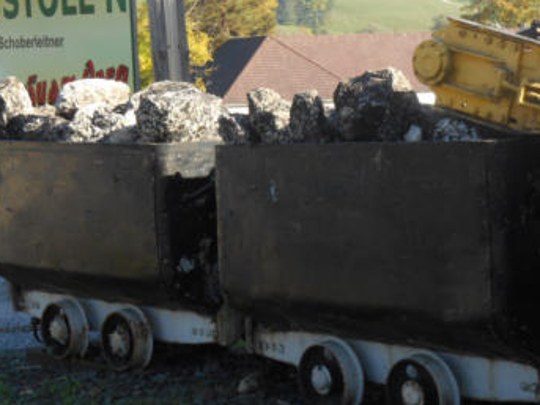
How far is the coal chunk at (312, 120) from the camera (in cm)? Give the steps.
Endpoints: (309, 91), (309, 142)
True size ~ 31.3 cm
Size in pixels = 142 - 91 = 51 px
Focal length ~ 1000 px
Depth = focal length * true size / size in pixels = 1000 * 31.3 / 51 = 613.7 cm
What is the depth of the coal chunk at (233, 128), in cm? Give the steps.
Endpoints: (230, 113), (230, 143)
True size ~ 20.1 cm
Size in pixels = 143 - 113 = 30 px
Depth = focal length * true size / size in pixels = 1000 * 20.1 / 30 = 670.0 cm
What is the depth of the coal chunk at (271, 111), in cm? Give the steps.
Endpoints: (268, 88), (268, 142)
True size ~ 35.0 cm
Size in pixels = 142 - 88 = 54 px
Depth = focal length * true size / size in pixels = 1000 * 35.0 / 54 = 648.1 cm
